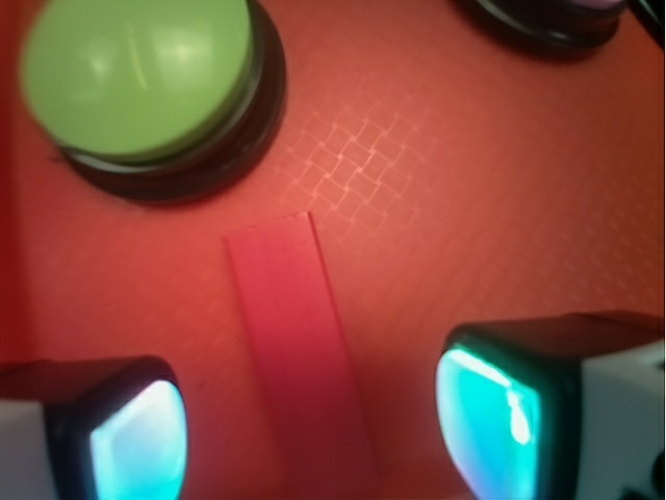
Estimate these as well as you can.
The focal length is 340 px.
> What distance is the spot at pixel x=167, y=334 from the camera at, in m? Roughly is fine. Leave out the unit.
0.13
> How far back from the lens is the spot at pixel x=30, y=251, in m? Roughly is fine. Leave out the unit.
0.13
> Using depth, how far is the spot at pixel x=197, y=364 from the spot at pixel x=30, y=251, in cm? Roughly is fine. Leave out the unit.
8
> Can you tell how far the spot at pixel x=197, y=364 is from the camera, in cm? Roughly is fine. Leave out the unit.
13
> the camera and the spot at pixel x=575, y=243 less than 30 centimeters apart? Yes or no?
Yes.
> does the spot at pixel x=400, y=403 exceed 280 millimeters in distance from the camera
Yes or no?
No.
